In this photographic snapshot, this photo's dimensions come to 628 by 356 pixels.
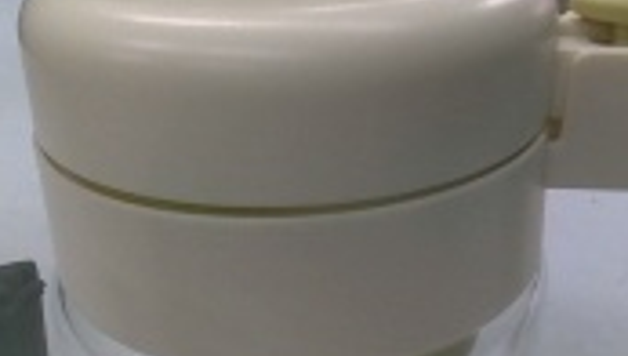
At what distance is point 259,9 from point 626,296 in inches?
7.12

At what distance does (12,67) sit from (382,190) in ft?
1.337

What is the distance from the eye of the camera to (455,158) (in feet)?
0.315

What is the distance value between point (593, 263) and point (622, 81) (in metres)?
0.154

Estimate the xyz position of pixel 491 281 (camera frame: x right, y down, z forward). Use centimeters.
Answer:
(2.4, 1.4, 10.7)

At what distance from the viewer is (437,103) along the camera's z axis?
92 millimetres

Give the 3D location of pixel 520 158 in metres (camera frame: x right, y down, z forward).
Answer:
(0.027, -0.002, 0.105)

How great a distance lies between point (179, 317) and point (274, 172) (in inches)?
0.97

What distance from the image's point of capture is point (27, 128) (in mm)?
373

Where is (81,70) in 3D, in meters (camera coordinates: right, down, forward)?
(-0.027, -0.012, 0.095)

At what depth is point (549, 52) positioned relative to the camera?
10.5 centimetres

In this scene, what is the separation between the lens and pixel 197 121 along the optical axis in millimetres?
90

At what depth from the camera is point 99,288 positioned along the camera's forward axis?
102 millimetres

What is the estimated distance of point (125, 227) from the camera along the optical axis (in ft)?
0.325

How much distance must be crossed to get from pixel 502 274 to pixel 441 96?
3.0 cm

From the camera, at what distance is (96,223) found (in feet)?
0.334

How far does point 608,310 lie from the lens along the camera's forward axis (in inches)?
8.93
